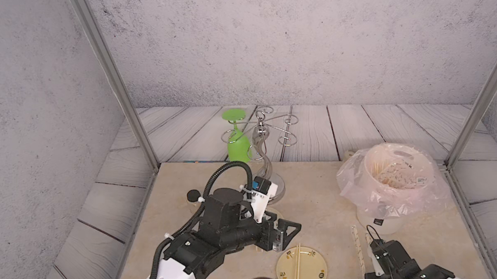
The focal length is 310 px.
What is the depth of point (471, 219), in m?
1.108
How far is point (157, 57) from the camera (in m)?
0.950
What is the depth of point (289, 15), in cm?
86.4
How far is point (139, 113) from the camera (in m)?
1.098
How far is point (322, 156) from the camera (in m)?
1.254
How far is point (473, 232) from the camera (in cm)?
105.4
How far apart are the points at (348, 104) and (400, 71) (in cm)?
19.2
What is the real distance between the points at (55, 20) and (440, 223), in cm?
123.6
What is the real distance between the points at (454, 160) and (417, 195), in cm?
51.9
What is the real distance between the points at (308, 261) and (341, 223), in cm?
19.4
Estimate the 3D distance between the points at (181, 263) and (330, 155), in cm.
85.1
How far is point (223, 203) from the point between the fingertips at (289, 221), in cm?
22.5
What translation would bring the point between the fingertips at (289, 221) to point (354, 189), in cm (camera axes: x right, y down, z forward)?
18.7, -7.5, 15.6
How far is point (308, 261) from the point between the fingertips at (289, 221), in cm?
26.3
